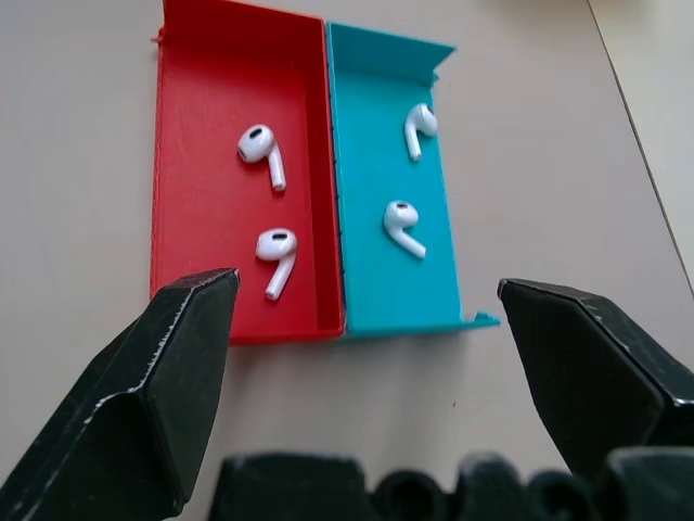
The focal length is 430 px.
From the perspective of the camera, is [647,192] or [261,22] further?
[647,192]

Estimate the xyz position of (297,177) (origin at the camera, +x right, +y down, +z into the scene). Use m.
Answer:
(-0.020, -0.038, 0.200)

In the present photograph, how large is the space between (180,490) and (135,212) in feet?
0.451

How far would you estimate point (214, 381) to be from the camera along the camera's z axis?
85mm

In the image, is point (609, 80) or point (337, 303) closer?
point (337, 303)

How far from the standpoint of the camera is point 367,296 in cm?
19.2

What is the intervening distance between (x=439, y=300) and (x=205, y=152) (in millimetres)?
127

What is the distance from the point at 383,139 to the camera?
0.218 metres

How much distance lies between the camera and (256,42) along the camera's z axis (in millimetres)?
197

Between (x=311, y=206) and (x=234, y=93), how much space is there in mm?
66

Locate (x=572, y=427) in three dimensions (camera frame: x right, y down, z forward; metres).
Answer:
(0.042, 0.030, 0.076)

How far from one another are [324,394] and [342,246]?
0.064 metres

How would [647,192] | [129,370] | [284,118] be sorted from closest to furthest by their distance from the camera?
[129,370], [284,118], [647,192]

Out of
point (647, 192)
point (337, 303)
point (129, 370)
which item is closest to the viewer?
point (129, 370)

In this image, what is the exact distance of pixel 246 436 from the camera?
0.169 m

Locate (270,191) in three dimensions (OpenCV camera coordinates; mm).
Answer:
(-32, -31, 195)

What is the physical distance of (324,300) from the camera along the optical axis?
0.178 metres

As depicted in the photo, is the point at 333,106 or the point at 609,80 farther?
the point at 609,80

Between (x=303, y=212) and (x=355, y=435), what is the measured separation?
0.100m

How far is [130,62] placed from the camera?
19.4 cm

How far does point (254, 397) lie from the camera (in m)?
0.174

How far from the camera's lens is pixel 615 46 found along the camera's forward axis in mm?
310
